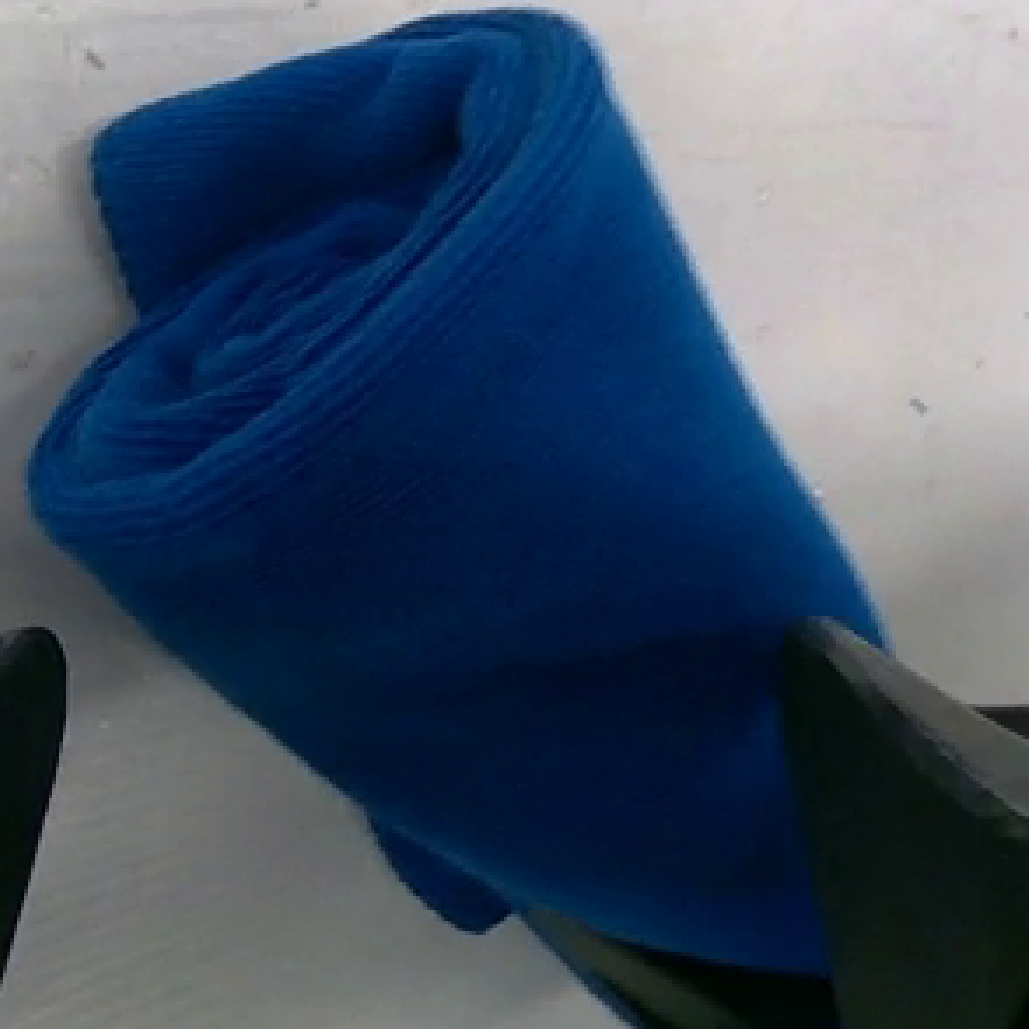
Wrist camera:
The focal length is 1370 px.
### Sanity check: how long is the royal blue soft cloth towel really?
12.0 cm

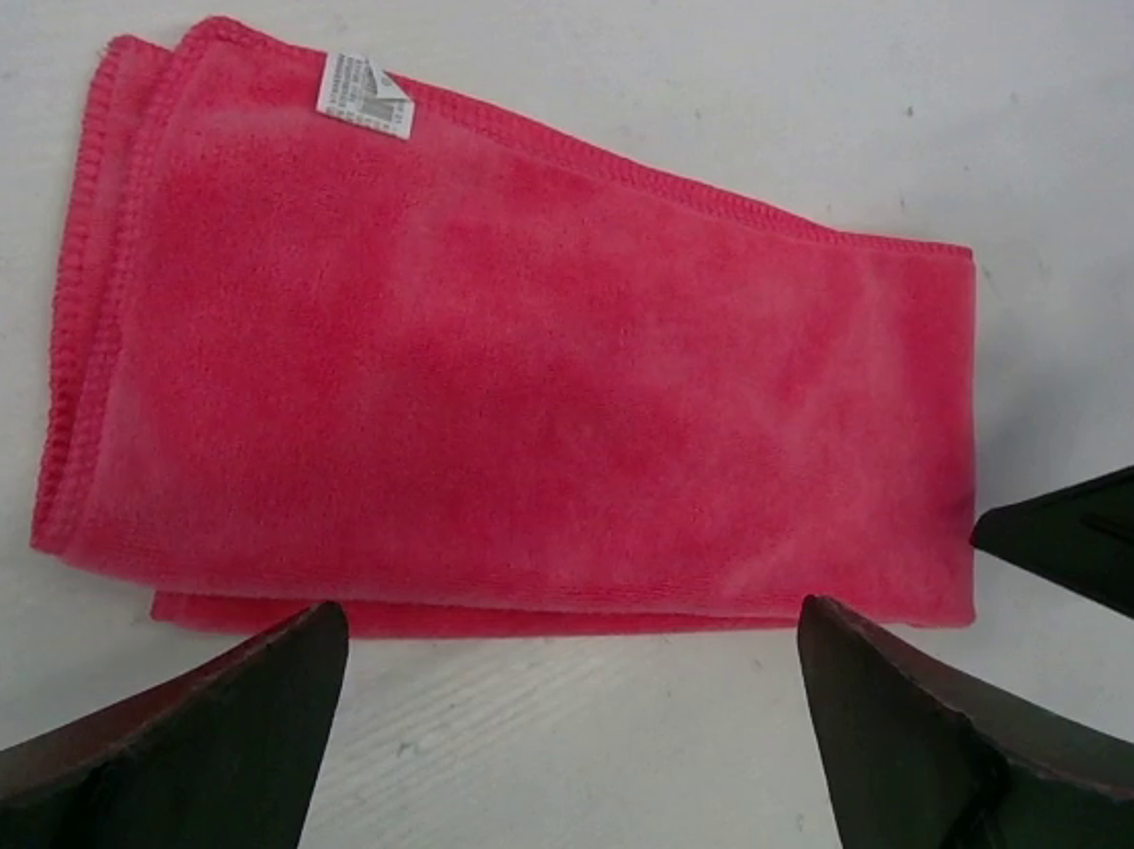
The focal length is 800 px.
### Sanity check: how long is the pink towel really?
31.3 cm

